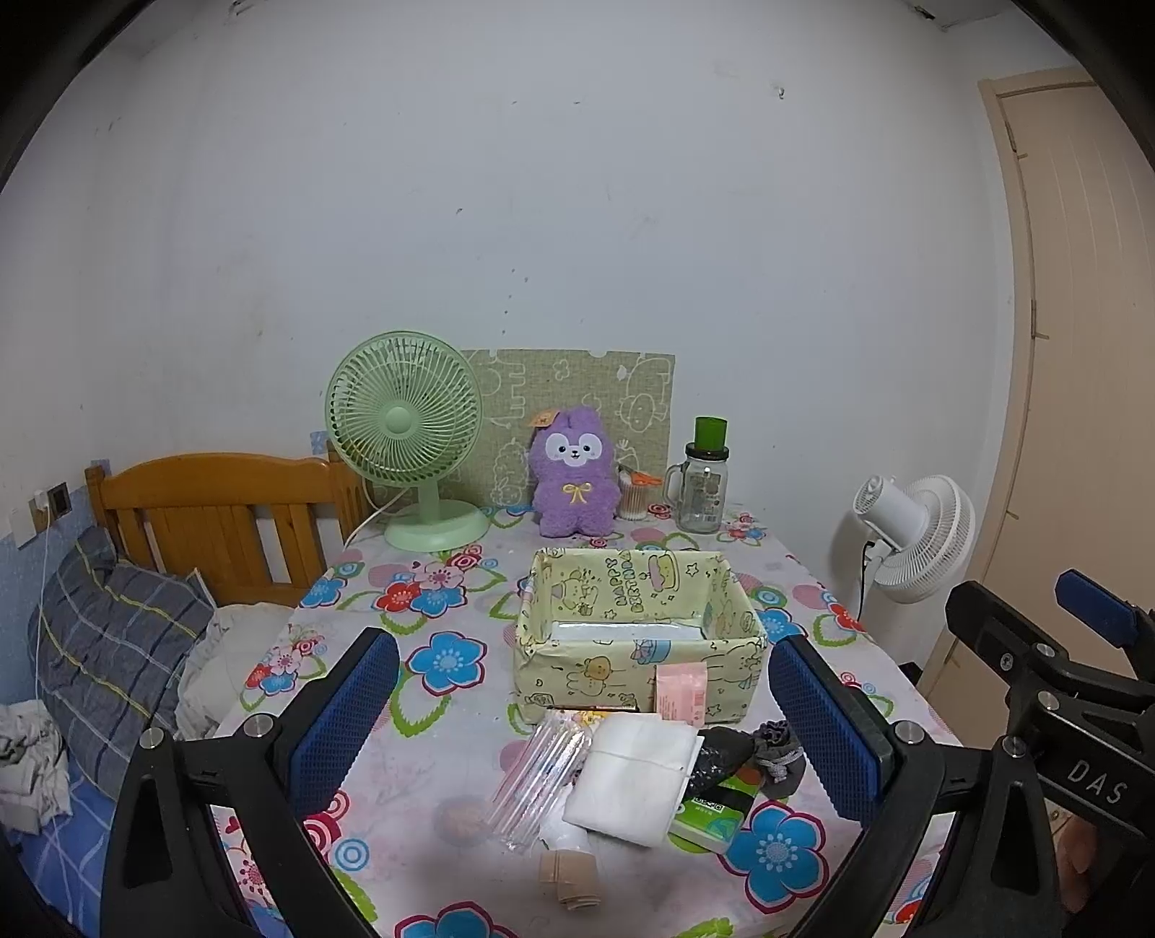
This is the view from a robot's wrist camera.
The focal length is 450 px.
Input: Is the claim 'the wooden headboard at pixel [214, 529] is not on the left side of the photo' correct?
Output: no
Input: Is it false that the purple plush toy is closer to the camera than the pink packet at pixel [679, 682]?
Output: yes
Input: Suppose the pink packet at pixel [679, 682] stays put and the green desk fan is blown toward it. Would the green desk fan drift to the right in the photo?
Output: yes
Input: Which thirds line could the green desk fan reach without crossing the centre of the frame: right or left?
Output: left
Input: Sweeping a ruler's edge bottom-to-top across the picture, which object does it meet first, the pink packet at pixel [679, 682] or the purple plush toy?
Output: the pink packet
